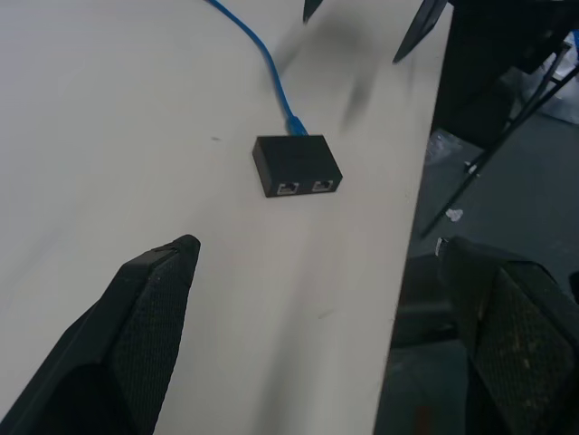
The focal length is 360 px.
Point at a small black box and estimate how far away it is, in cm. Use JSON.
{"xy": [296, 165], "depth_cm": 24.6}
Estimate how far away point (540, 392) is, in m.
0.06
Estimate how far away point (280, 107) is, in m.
0.30
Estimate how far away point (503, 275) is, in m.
0.07
